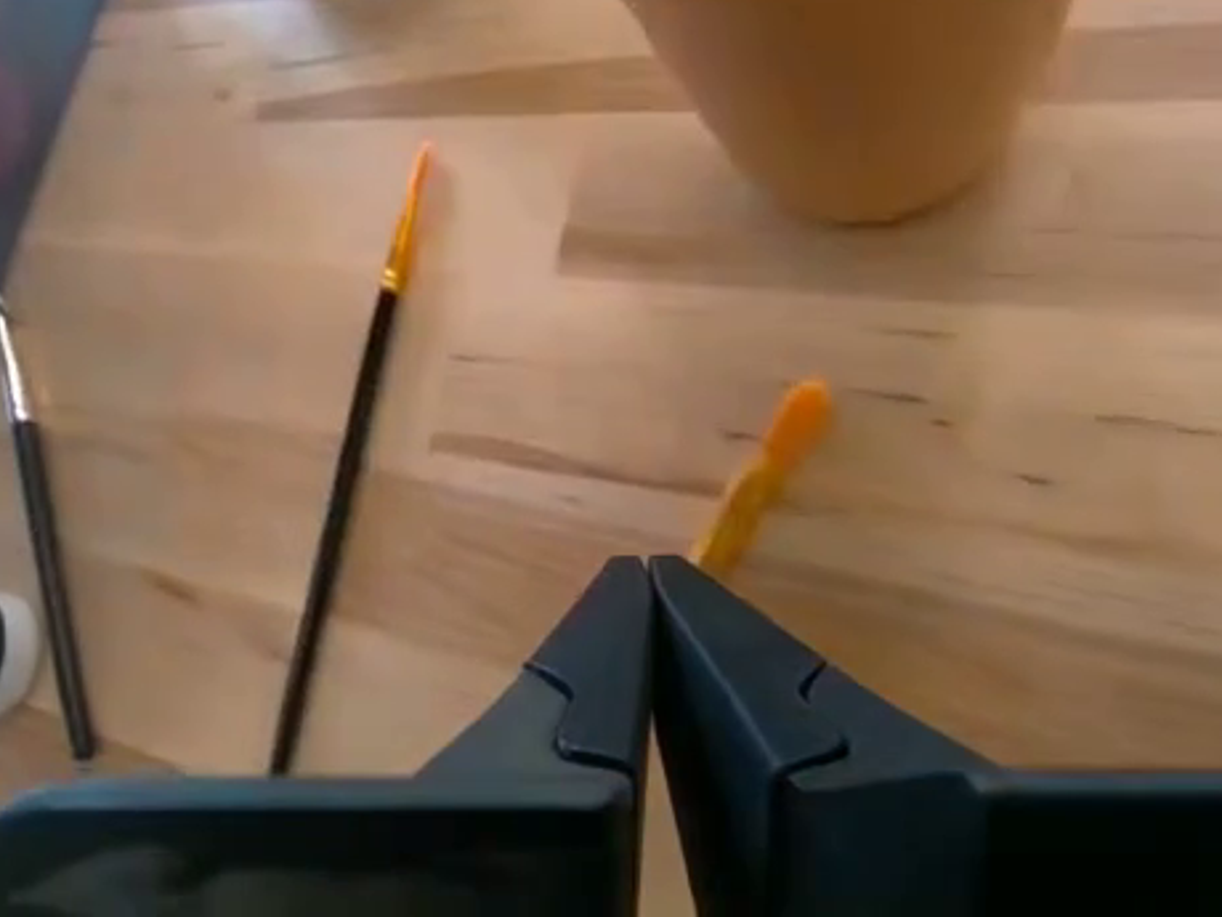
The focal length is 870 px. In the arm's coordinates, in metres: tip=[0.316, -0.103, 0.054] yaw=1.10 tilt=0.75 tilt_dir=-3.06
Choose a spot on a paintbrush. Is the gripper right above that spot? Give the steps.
Paintbrush: pixel (755, 479)
Going straight down, the gripper lands at: (788, 619)
Error right in the image ≈ -0.004 m
Error up in the image ≈ 0.028 m
Image right, in the arm's axes = (cos(yaw), sin(yaw)) = (cos(1.10), sin(1.10)) = (0.454, 0.891)
Image up, in the arm's axes = (-sin(yaw), cos(yaw)) = (-0.891, 0.454)
Move = error right · image right + error up · image up = -0.004 · (0.454, 0.891) + 0.028 · (-0.891, 0.454) = (-0.027, 0.009) m
Target = tip + move = (0.316, -0.103) + (-0.027, 0.009) = (0.289, -0.094) m
Length of the move = √((-0.027)² + 0.009²) = 0.028 m
Lined up (within 0.02 m)? 0.028 ≥ 0.02, so no
